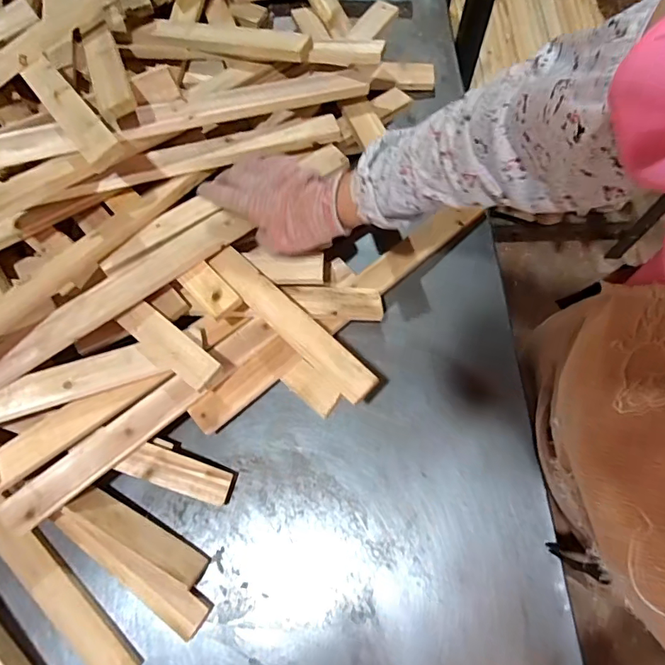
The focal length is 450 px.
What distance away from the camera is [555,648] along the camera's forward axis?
484mm

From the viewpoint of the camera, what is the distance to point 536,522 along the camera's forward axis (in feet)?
1.721

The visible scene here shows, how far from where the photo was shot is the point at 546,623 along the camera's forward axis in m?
0.492

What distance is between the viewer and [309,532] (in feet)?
1.747

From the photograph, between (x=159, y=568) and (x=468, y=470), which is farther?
(x=468, y=470)

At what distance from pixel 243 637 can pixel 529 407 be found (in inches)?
16.80

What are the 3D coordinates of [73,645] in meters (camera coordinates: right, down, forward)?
(-0.276, 0.333, 0.485)

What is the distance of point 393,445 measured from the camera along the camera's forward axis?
0.563 meters

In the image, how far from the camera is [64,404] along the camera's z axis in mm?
512

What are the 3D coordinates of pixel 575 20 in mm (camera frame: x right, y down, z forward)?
(550, -707, 1031)

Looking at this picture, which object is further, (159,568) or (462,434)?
(462,434)

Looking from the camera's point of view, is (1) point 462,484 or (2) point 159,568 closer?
(2) point 159,568

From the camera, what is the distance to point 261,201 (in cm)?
49.5

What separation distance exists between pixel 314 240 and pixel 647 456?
39.4 cm

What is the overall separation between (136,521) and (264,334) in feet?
0.847

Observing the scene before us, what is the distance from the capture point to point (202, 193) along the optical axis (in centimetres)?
53.9

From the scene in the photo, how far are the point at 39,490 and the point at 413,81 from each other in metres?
0.764

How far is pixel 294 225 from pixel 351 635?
0.454m

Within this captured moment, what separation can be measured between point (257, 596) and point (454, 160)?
0.497 metres

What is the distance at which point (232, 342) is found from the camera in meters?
0.572

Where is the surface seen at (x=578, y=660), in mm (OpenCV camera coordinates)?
(260, 346, 480)
